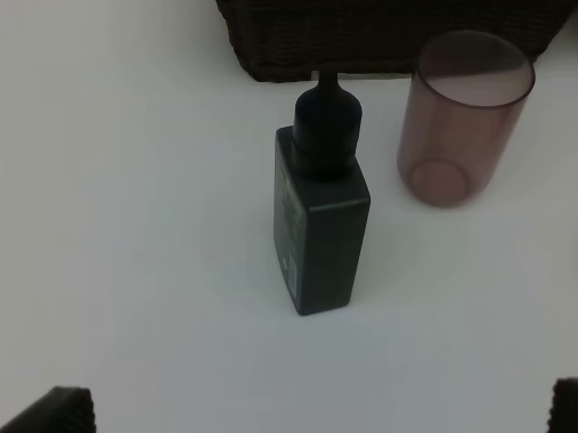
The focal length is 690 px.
### What's the depth of the point at <359, 392> in this frame? In cm, please.
38.1 cm

### Distance of the point at <536, 274> from the lens? In cm, please.
43.5 cm

### which is nearer, the point at <22, 21> or the point at <144, 350>
The point at <144, 350>

### From where this photo was taken, how far away is the point at <41, 372>? In cm, please.
38.3 cm

### Estimate how far from the lens the point at <395, 132> is. In cm, please.
50.7 cm

### What's the range from the camera to the point at <575, 252>? In cm, please.
44.6 cm

